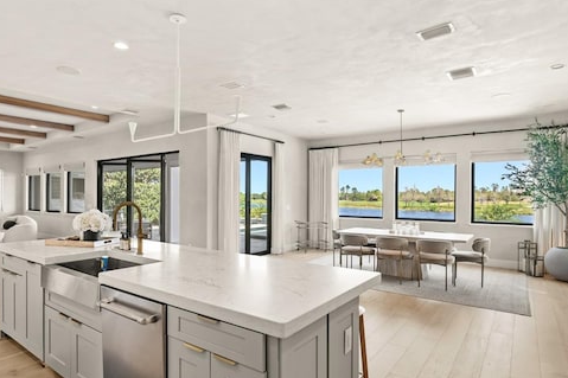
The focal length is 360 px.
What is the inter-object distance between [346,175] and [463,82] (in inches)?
182

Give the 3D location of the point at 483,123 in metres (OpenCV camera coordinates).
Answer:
(3.84, -1.26, 7.40)

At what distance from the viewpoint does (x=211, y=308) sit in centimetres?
151

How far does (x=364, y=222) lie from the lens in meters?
8.84

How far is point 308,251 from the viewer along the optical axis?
345 inches

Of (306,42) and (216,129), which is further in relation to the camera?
(216,129)

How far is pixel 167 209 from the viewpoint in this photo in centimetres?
725

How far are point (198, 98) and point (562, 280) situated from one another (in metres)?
6.29

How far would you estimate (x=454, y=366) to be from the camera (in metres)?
2.97

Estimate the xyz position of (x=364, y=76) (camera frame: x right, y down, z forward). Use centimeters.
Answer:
(95, -135, 447)

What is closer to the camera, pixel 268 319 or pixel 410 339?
pixel 268 319

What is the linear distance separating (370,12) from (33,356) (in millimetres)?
3931

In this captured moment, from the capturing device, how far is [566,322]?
13.5 feet

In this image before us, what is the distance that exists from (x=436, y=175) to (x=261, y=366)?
7544 millimetres

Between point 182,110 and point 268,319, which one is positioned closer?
point 268,319

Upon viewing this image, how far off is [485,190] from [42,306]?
7.71m

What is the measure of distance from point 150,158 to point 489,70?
6039 mm

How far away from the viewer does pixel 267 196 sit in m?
8.29

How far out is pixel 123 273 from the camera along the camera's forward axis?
79.8 inches

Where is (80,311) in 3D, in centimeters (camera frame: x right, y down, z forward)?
(-136, 81, 226)

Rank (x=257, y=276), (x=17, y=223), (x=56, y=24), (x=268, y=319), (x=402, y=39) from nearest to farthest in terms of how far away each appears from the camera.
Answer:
(x=268, y=319), (x=257, y=276), (x=56, y=24), (x=402, y=39), (x=17, y=223)

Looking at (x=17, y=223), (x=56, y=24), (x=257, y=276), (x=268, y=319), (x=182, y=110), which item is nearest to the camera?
(x=268, y=319)

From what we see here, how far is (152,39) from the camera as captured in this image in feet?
10.7
